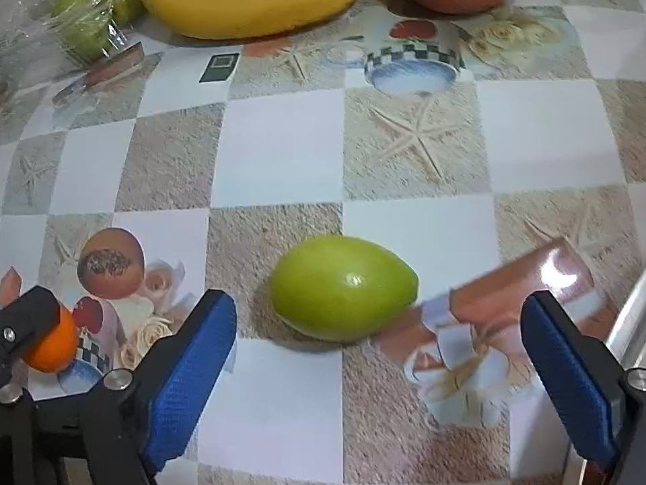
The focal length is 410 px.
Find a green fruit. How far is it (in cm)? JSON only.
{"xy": [337, 287], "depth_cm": 13.6}
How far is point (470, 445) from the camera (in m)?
0.135
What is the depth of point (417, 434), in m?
0.140
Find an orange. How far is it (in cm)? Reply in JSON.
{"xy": [57, 349], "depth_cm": 12.7}
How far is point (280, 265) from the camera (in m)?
0.145
